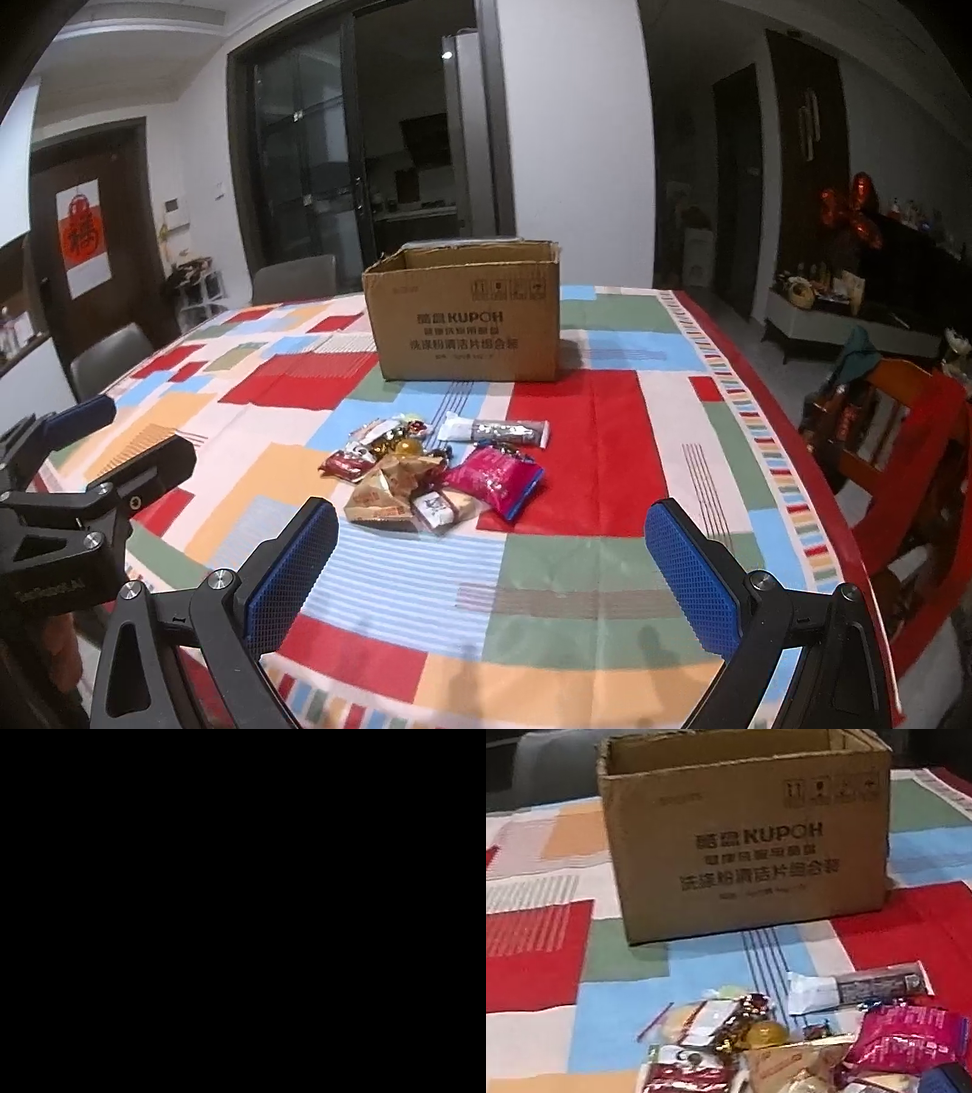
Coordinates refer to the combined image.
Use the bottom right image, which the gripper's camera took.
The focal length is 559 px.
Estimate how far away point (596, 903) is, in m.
0.559
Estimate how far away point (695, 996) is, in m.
0.411
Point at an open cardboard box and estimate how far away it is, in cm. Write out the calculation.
Location: (746, 832)
Opposite edges: (606, 843), (890, 812)
Size in the image = √((890 - 606)² + (843 - 812)²) = 286 px
Actual size ≈ 23.2 cm
Distance from the camera = focal length · actual size / size in the image = 559 · 23.2 / 286 = 45.3 cm
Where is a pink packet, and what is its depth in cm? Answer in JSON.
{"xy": [909, 1041], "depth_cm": 30.6}
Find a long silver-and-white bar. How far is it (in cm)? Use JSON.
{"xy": [855, 991], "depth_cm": 37.6}
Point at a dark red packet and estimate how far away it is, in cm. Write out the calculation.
Location: (683, 1078)
Opposite edges: (639, 1079), (735, 1076)
Size in the image = √((735 - 639)² + (1079 - 1076)²) = 96 px
Actual size ≈ 5.7 cm
Distance from the camera = focal length · actual size / size in the image = 559 · 5.7 / 96 = 33.2 cm
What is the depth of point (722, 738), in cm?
53.9
